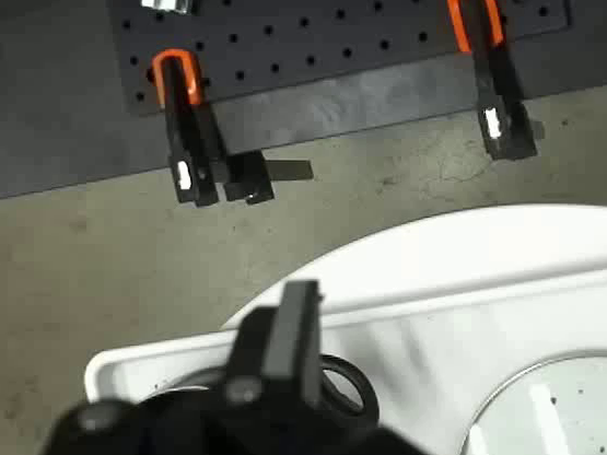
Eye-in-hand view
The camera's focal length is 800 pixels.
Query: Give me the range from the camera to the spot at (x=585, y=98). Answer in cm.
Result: 130.0cm
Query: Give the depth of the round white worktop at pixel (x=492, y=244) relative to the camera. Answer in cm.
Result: 67.9cm
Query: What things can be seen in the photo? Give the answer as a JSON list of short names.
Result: ["dark board with holes", "black and orange clamps", "white tray", "round white surface", "black ring-shaped handle", "round lid with a metal rim", "floor", "black gripper"]
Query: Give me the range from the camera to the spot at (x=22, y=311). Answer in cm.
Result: 174.5cm
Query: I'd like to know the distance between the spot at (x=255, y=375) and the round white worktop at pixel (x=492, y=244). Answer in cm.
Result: 58.4cm
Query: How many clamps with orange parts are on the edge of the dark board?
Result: There are two clamps with orange parts.
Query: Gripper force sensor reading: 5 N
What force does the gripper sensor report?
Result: The gripper sensor reports a force of 5 N.
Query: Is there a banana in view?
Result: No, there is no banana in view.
